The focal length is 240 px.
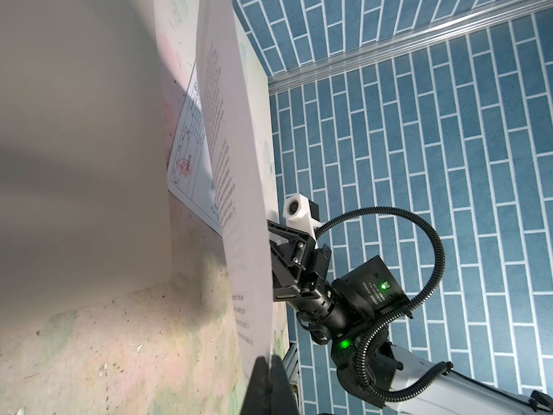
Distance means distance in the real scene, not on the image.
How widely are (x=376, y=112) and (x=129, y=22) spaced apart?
0.620 metres

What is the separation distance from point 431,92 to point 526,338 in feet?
1.912

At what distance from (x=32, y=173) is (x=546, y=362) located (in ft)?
2.937

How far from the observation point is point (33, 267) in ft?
0.420

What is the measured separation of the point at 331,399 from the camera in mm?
621

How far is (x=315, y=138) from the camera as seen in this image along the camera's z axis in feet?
2.381

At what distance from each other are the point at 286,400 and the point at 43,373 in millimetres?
155

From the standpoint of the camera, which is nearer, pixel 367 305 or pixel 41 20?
pixel 41 20

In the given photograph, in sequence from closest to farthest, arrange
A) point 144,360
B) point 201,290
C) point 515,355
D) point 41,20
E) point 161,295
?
1. point 41,20
2. point 144,360
3. point 161,295
4. point 201,290
5. point 515,355

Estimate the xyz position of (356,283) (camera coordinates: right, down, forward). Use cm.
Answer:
(9.8, 8.9, 29.3)

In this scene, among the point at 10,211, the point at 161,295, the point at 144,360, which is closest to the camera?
the point at 10,211

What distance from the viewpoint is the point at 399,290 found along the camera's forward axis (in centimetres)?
27.9

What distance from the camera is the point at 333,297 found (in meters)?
0.293

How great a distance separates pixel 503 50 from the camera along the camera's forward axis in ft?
2.021

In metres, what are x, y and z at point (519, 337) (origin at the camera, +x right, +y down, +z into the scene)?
(0.549, 0.275, 0.539)

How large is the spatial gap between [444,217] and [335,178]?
0.933 ft

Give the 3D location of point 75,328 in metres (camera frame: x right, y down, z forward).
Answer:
(-0.131, 0.073, 0.144)

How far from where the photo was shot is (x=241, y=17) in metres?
0.566

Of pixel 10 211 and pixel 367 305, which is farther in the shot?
pixel 367 305

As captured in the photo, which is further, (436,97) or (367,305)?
(436,97)

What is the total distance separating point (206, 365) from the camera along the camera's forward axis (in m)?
0.270

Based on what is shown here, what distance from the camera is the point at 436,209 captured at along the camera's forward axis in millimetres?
619

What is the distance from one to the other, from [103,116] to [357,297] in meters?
0.308
